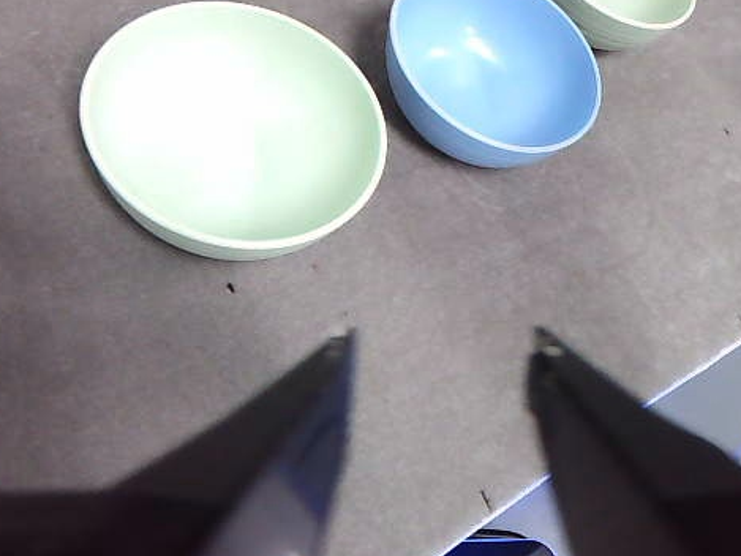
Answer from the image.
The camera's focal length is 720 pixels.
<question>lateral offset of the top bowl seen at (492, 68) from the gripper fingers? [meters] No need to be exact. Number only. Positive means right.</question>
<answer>0.03</answer>
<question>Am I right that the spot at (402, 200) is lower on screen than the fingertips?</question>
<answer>no</answer>
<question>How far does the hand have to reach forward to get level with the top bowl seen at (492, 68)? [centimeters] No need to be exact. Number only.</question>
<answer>37</answer>
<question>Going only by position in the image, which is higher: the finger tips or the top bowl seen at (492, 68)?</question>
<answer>the top bowl seen at (492, 68)</answer>
